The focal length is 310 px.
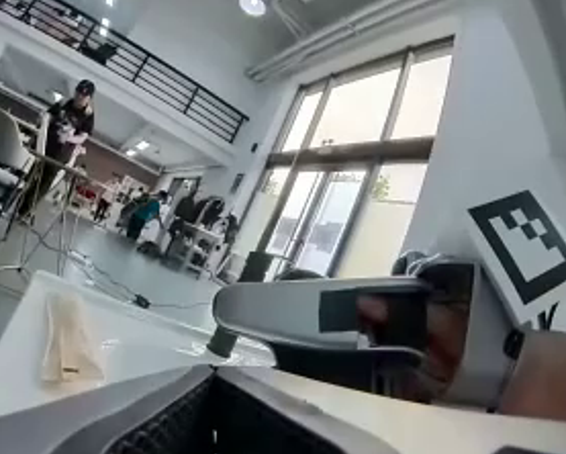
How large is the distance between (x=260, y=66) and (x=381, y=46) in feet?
9.162

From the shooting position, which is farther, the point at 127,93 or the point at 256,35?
the point at 256,35

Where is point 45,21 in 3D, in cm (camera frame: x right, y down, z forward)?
(-417.5, -387.6, 396.5)

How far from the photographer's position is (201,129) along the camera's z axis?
233.88 inches

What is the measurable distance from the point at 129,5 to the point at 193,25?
1526mm

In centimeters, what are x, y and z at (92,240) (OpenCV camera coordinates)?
(-223.2, 17.5, 322.2)

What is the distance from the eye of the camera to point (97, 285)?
1831 millimetres

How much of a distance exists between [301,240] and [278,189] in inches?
49.99

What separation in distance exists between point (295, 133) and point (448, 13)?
3186mm

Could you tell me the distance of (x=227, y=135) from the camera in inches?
259.78

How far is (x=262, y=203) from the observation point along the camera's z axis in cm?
552.5

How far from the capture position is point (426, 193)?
9.677 ft

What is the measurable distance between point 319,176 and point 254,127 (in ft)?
7.937

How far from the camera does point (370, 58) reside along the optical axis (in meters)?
4.758

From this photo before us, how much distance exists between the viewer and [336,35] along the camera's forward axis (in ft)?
15.696

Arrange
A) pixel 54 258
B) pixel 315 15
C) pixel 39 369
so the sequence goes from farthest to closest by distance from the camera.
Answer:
pixel 315 15
pixel 54 258
pixel 39 369

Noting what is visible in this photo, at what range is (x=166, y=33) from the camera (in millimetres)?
5464

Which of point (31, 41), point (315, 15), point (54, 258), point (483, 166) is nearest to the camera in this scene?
point (54, 258)

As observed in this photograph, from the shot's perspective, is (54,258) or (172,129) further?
(172,129)

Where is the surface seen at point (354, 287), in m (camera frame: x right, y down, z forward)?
(0.033, 0.027, 0.143)

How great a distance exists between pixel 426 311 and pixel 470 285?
0.077 ft

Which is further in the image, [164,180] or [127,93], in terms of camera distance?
[164,180]

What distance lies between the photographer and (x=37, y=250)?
1.735 metres
